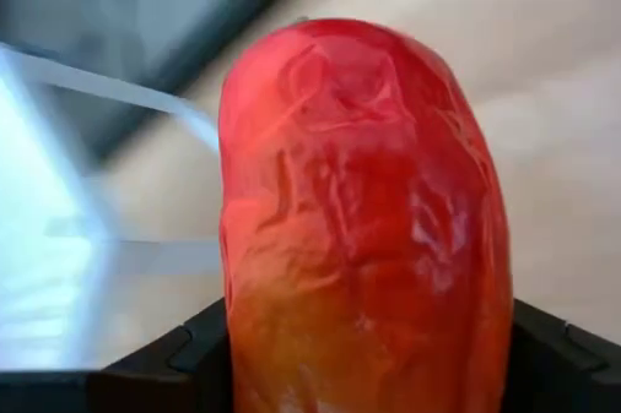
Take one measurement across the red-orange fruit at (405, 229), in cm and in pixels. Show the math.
Actual span ~ 5.3 cm
Endpoints: (221, 232), (507, 228)
Span in the image = sqrt((507 - 221)**2 + (232 - 228)**2) = 286 px
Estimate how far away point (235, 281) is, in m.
0.07
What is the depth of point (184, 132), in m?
0.36
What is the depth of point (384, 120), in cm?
6.8
